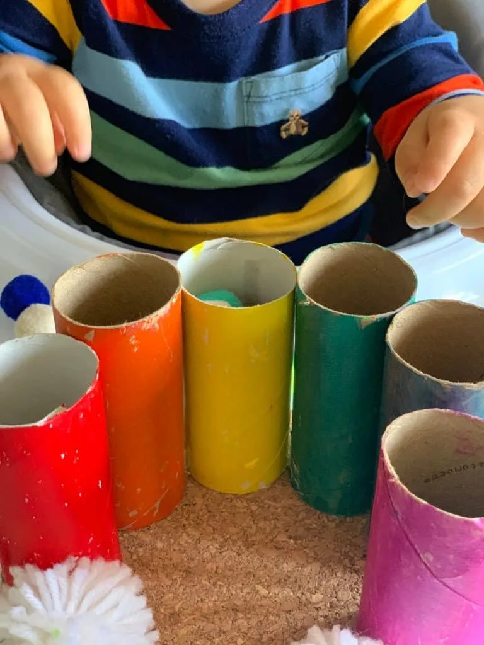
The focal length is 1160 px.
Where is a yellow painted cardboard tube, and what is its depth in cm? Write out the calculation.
Position in the image: (238, 365)
Edges: (238, 240), (238, 492)
Apparent span = 492 − 240 = 252 px
Real span ≈ 9.9 cm
Distance from the camera = focal length × real span / apparent span = 1160 × 9.9 / 252 = 45.6 cm
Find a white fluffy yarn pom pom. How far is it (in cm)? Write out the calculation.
Position in the image: (35, 321)
Edges: (15, 329), (53, 314)
Apparent span = √((53 − 15)² + (329 − 314)²) = 41 px
Real span ≈ 1.7 cm
Distance from the camera = focal length × real span / apparent span = 1160 × 1.7 / 41 = 48.1 cm
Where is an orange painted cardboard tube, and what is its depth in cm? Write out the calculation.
Position in the image: (133, 373)
Edges: (116, 252), (157, 519)
Apparent span = √((157 − 116)² + (519 − 252)²) = 270 px
Real span ≈ 10.3 cm
Distance from the camera = focal length × real span / apparent span = 1160 × 10.3 / 270 = 44.3 cm
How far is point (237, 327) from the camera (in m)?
0.431
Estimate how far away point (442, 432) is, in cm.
39.2
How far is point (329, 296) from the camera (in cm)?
46.5
